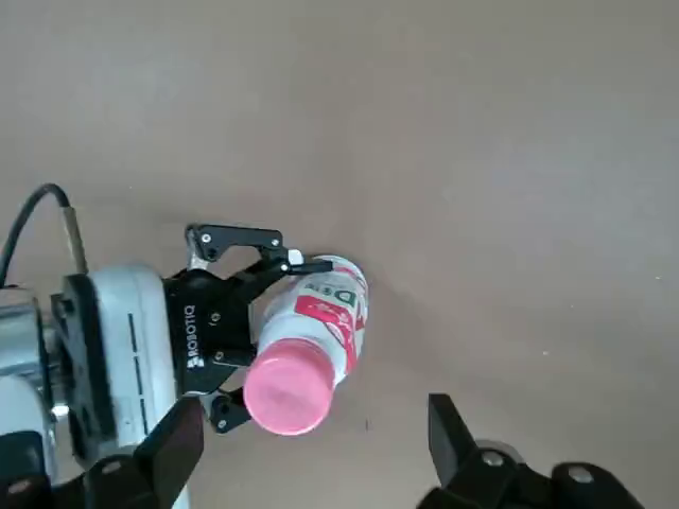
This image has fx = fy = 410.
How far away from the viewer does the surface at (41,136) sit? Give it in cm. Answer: Around 37.9 cm
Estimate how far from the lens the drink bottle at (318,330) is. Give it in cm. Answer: Around 20.7 cm
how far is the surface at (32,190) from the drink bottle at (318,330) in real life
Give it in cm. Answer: Around 35.0 cm
